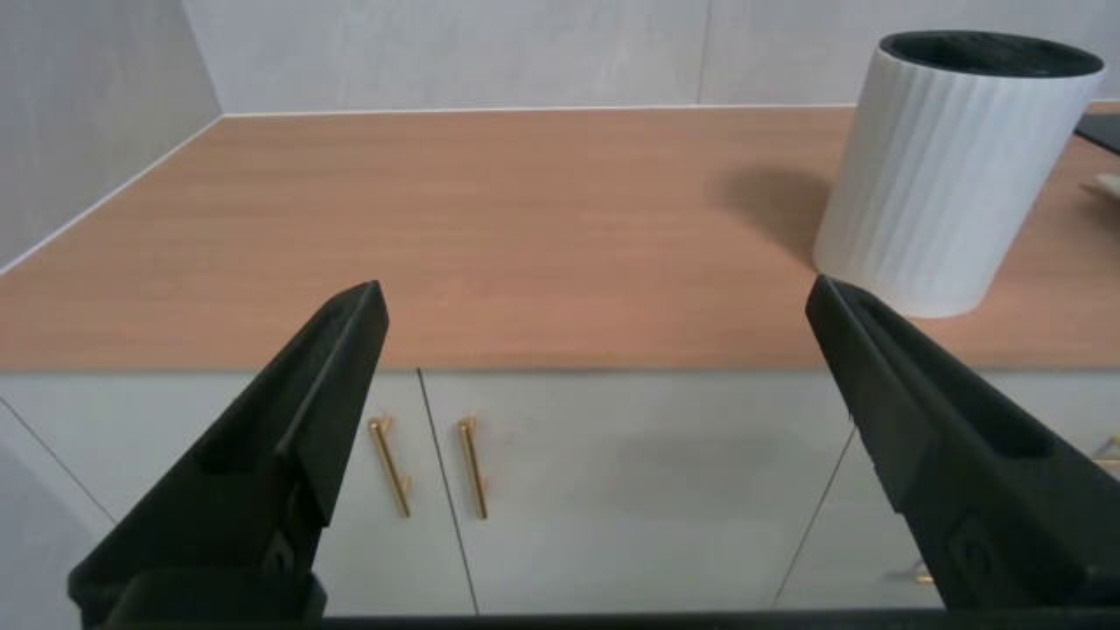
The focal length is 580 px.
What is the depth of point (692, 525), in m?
0.66
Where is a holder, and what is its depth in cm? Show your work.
Position in the image: (963, 167)
Edges: (856, 112), (1032, 202)
Apparent span = sqrt((1032 - 856)**2 + (202 - 112)**2) = 198 px
Real span ~ 14.5 cm
Depth = focal length * real span / apparent span = 580 * 14.5 / 198 = 42.5 cm
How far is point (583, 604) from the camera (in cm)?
79.6
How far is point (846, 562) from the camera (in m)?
0.72
